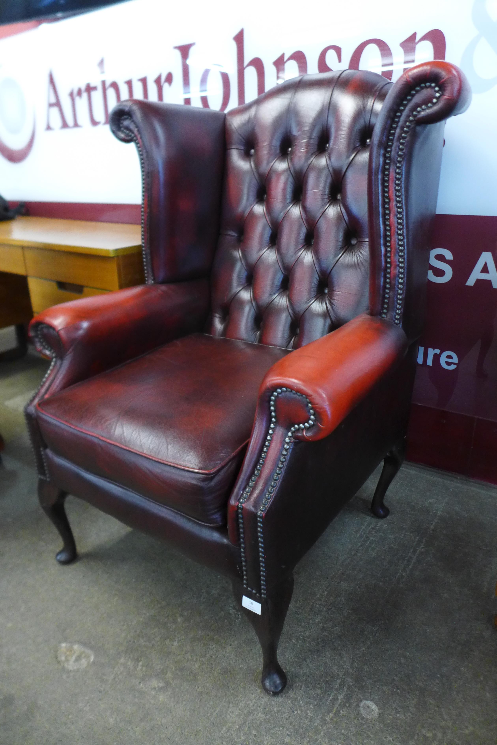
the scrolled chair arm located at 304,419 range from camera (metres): 0.97
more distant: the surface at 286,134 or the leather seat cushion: surface at 286,134
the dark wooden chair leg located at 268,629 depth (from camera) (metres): 1.11
